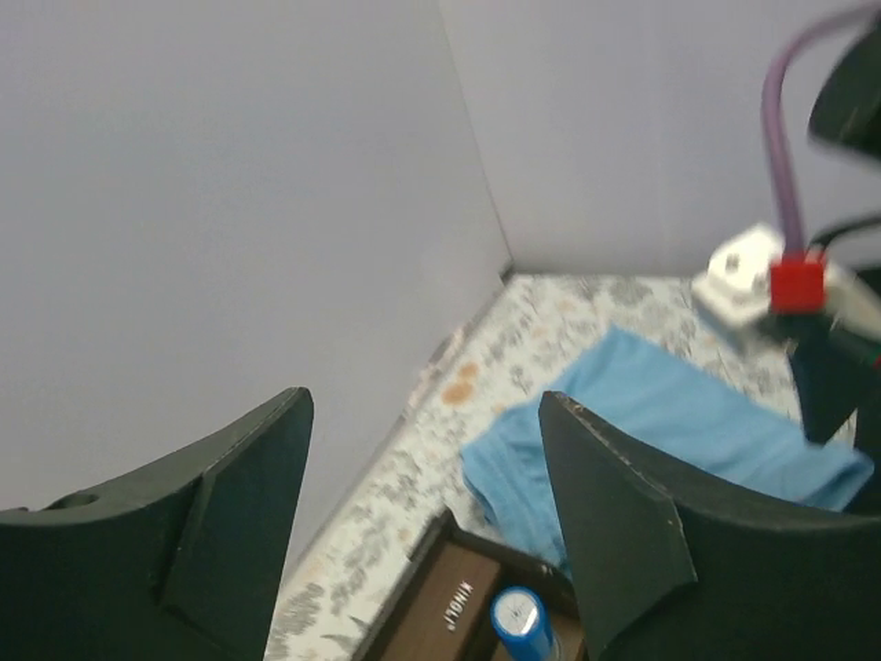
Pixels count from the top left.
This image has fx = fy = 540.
The separation between the fingertips and the dark brown wooden desk organizer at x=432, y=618 measures 22 cm.
Lining my fingers up with the light blue cloth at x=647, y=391 takes a sideways move of 22 cm right.
In this image, the depth of the light blue cloth is roughly 54 cm.
